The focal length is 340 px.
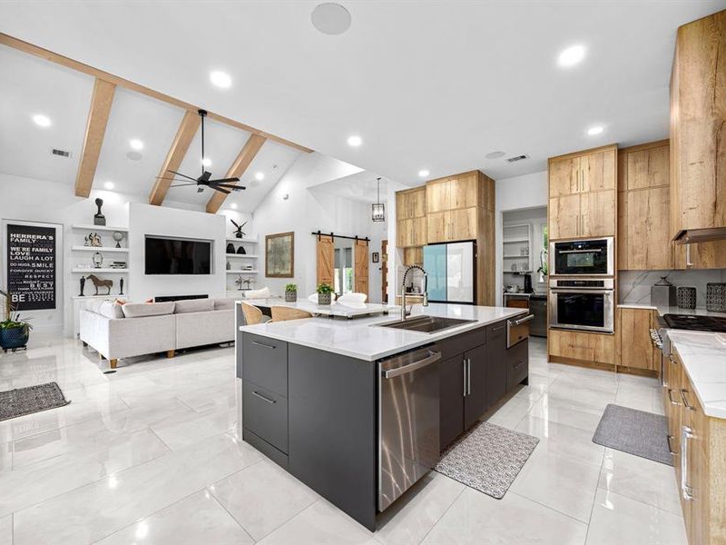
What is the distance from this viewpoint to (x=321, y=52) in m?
2.52

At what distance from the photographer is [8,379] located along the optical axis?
386 centimetres

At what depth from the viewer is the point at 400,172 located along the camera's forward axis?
550 centimetres

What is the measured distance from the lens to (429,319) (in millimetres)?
2915

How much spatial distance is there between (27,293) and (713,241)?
10241 mm

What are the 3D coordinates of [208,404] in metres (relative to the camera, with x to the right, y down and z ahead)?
(-1.46, 1.25, 3.18)

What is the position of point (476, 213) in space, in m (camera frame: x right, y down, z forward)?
(1.78, -0.92, 5.28)

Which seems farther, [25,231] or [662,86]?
[25,231]

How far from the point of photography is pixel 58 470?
2.11 metres

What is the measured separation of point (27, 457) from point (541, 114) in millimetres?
5162

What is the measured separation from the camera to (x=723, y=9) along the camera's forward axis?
2.12 meters

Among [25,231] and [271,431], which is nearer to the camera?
[271,431]

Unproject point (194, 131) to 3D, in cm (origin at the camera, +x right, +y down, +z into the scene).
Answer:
(-336, -282, 671)

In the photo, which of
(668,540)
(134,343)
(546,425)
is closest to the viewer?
(668,540)

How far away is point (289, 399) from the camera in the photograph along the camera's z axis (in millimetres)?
2030

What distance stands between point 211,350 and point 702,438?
18.6ft

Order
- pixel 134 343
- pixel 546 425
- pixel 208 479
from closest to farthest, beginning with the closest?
pixel 208 479 → pixel 546 425 → pixel 134 343

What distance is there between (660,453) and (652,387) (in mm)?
1776

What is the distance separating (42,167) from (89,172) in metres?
0.82

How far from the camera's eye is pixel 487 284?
5.60 meters

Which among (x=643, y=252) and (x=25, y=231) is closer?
(x=643, y=252)

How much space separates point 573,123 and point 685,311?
2.25 m

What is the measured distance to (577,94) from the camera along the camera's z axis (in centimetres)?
310
